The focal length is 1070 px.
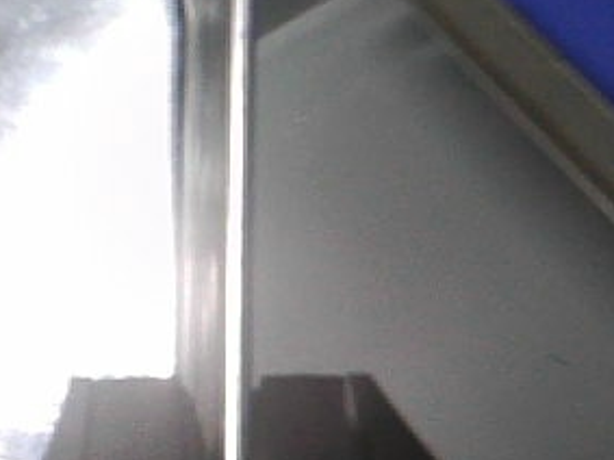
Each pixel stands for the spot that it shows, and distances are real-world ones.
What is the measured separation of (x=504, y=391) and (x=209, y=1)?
0.87 m

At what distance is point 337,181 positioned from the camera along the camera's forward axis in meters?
1.02

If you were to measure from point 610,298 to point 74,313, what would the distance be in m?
0.93

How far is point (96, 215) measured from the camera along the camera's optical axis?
15.4cm

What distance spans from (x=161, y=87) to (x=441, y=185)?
90.4 centimetres

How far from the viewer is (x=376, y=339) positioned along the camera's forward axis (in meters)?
1.08

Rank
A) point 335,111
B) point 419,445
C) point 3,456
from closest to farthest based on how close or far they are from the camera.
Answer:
point 419,445 < point 3,456 < point 335,111

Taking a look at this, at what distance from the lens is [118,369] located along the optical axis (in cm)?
15.0

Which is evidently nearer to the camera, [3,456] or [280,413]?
[280,413]

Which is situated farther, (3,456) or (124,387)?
(3,456)

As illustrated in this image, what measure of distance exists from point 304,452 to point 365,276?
90.4 cm

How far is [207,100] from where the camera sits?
0.515 ft

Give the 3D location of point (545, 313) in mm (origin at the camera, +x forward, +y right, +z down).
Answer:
(993, 213, 74)

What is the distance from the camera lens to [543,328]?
997mm

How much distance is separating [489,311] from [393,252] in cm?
9.9

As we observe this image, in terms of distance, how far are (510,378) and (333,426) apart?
0.92 m

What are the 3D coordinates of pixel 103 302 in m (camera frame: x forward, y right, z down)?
(0.152, -0.029, 0.010)

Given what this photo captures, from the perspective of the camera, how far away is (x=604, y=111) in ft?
3.25

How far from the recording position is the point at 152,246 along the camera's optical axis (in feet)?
0.51

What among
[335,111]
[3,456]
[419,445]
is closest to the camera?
[419,445]

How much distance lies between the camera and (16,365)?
0.491 ft

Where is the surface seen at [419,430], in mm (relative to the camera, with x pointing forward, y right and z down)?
(1082, 109, 197)
